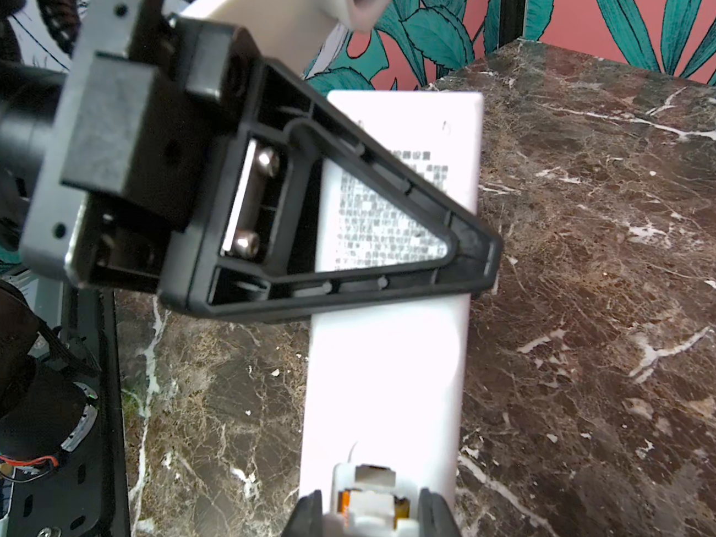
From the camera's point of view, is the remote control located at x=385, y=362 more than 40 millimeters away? Yes.
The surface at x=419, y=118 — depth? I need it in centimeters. Around 11.5 centimeters.
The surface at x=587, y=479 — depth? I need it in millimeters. Around 208 millimeters.
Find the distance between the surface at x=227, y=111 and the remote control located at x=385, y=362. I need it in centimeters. Around 7.5 centimeters.
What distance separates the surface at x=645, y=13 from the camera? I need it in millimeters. Around 511 millimeters.
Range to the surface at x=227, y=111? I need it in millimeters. Around 94 millimeters.
